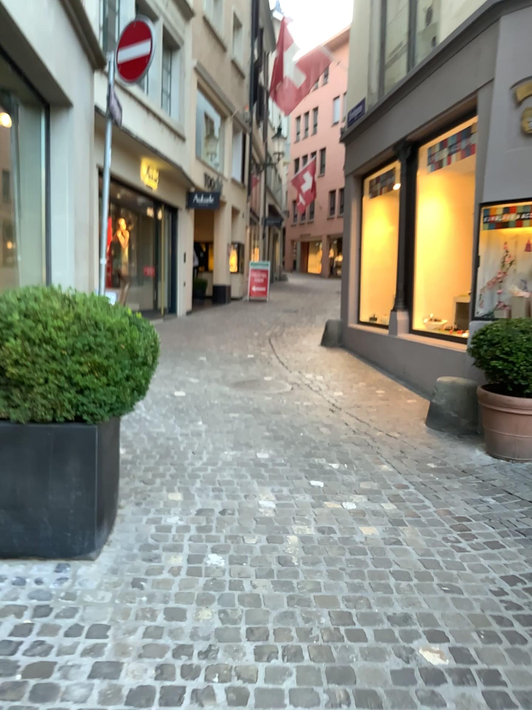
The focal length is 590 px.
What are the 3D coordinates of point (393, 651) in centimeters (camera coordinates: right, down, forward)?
(44, 105, 205)

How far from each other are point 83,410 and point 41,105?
317cm

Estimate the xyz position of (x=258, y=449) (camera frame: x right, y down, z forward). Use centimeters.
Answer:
(-5, 71, 416)

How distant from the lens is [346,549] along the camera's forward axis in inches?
109

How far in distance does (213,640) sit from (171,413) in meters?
2.93

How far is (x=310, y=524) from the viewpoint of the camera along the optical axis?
119 inches

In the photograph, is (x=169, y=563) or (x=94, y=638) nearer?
(x=94, y=638)

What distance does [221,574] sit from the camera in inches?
97.7

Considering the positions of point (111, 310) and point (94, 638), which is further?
point (111, 310)

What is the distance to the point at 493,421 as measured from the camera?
422 cm

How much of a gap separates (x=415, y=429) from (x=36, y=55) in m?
3.82

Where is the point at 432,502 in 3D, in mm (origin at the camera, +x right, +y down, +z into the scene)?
(961, 888, 3414)

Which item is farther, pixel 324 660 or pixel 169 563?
pixel 169 563

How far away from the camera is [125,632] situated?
207 centimetres

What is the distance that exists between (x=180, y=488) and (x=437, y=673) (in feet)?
5.93

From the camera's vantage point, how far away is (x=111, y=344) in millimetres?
2469

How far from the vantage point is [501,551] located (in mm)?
2834

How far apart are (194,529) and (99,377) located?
0.93 m

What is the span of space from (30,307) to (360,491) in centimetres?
211

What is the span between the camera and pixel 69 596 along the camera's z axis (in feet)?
7.43

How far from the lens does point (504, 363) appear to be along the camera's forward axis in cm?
409
